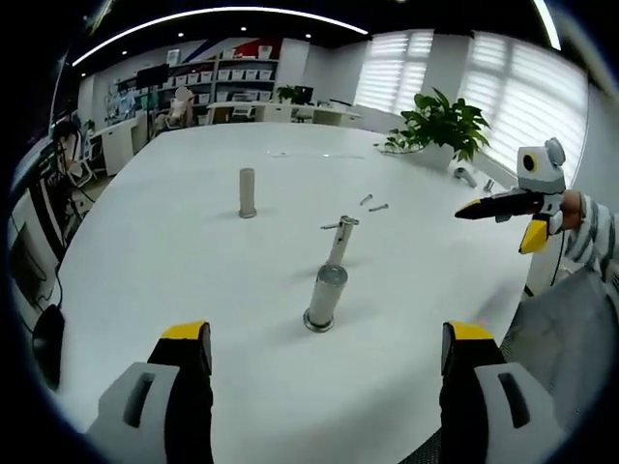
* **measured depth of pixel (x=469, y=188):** 0.689 metres
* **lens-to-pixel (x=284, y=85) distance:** 3.825 metres
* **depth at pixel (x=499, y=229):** 0.424 metres
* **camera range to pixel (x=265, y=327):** 0.154 metres
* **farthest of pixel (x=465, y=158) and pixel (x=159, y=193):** pixel (x=465, y=158)
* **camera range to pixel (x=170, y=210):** 0.246 metres
